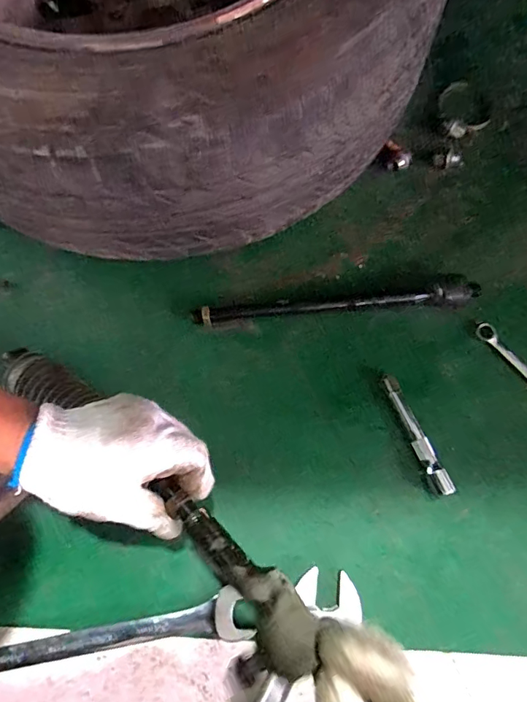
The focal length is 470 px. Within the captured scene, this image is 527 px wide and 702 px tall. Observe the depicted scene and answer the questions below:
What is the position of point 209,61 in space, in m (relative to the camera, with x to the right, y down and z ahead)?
(-0.039, -0.209, 0.337)

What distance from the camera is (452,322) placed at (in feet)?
1.630

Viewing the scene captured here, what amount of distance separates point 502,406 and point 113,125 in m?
0.438

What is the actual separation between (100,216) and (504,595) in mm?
497

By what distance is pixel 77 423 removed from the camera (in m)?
0.326

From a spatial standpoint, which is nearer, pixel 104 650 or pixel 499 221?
pixel 104 650

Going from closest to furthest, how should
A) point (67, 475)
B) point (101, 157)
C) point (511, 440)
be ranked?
point (67, 475) → point (101, 157) → point (511, 440)

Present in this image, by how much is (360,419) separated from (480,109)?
40.5cm

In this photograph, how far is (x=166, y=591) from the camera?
0.438m

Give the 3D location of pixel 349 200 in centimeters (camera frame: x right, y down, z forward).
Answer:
(9.9, -17.3, 53.5)

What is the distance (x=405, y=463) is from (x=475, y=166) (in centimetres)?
35.2

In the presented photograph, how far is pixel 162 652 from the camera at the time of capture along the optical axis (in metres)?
0.431

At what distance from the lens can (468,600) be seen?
0.424 meters

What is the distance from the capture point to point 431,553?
44.1 cm

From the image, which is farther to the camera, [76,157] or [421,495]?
[421,495]

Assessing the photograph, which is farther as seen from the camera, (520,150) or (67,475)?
(520,150)

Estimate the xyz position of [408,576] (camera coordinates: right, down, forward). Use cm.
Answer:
(13.6, 21.1, 43.8)

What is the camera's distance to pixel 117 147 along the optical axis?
0.342 metres

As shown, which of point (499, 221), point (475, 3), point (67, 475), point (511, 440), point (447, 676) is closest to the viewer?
point (67, 475)

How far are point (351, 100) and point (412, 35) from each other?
0.074 meters

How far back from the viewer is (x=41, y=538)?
0.460 m

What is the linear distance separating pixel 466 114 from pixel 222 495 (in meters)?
0.518

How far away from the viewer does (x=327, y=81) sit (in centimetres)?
35.3
